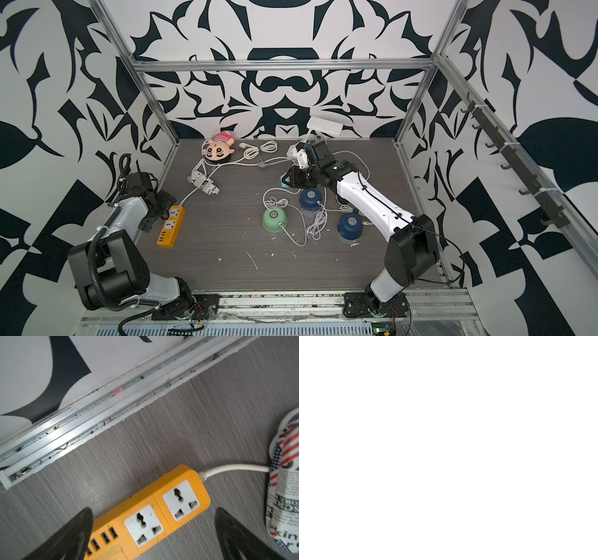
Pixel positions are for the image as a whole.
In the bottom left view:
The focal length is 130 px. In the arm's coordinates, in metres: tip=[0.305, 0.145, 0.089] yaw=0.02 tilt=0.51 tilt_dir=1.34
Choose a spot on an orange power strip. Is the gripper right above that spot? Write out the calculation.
Orange power strip: at (142, 497)
Going straight down, the gripper lands at: (145, 497)
Offset right in the picture ≈ -0.002 m
Offset up in the picture ≈ -0.001 m
Picture right, in the arm's axes = (cos(yaw), sin(yaw)) = (cos(0.02), sin(0.02)) = (1.000, 0.020)
Picture up, in the arm's axes = (-sin(yaw), cos(yaw)) = (-0.020, 1.000)
Move = offset right × picture right + offset up × picture up = -0.002 × (1.000, 0.020) + (-0.001) × (-0.020, 1.000) = (-0.002, -0.001) m
Goal = tip + move = (0.305, 0.145) + (-0.002, -0.001) = (0.303, 0.144) m
Length of the move = √((-0.002)² + (-0.001)²) = 0.002 m
Lined up (within 0.02 m)? 0.002 < 0.02, so yes
